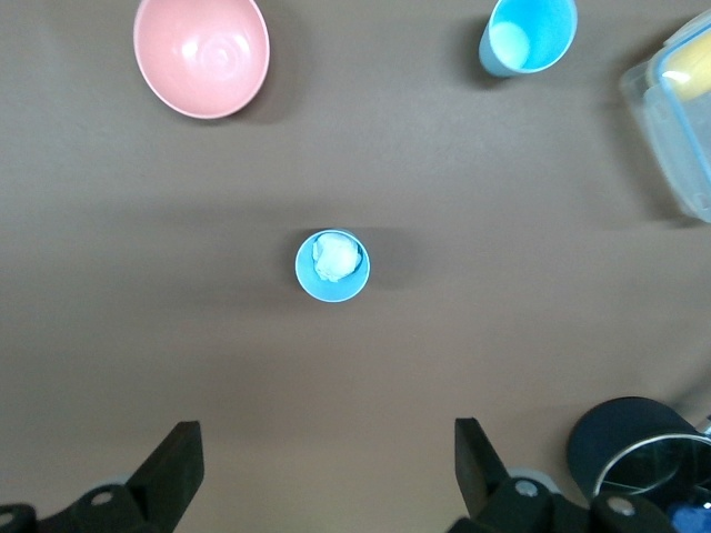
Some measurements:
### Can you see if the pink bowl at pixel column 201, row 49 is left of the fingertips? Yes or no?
Yes.

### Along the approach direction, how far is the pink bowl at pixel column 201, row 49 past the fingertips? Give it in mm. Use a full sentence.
The along-axis distance from the fingertips to the pink bowl at pixel column 201, row 49 works out to 328 millimetres.

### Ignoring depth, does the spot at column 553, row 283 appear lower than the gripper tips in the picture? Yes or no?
No.

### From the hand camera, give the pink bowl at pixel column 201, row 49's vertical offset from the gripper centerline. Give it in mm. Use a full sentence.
In the wrist view, the vertical jog that puts the tool tip in line with the pink bowl at pixel column 201, row 49 is 259 millimetres up.

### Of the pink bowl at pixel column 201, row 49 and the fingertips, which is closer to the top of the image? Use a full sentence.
The pink bowl at pixel column 201, row 49 is nearer the top of the image than the fingertips.

